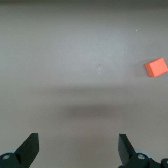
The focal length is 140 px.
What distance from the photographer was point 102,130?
1.767 feet

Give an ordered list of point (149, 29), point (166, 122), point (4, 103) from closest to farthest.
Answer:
point (149, 29)
point (166, 122)
point (4, 103)

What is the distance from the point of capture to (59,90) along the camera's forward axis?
1.754 ft

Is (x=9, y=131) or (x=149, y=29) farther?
(x=9, y=131)

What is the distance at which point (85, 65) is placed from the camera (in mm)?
516

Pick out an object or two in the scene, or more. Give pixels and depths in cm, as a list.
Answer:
- small matte orange cube (156, 67): 45.0 cm

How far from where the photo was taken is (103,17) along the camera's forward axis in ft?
1.613

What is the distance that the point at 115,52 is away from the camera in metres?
0.502

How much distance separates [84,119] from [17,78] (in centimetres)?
31.3

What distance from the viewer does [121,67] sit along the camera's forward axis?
0.506 metres

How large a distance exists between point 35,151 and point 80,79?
0.393 m

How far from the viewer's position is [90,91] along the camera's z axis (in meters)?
0.525

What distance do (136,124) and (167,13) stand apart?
42.4 cm

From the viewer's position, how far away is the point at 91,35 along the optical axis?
0.502 meters

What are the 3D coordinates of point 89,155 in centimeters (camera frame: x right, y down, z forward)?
(2.4, 29.6, 55.5)

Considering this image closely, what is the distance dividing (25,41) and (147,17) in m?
0.461

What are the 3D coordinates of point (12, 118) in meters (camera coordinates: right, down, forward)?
(-0.294, 0.141, 0.562)

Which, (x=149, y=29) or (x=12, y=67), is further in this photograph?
(x=12, y=67)
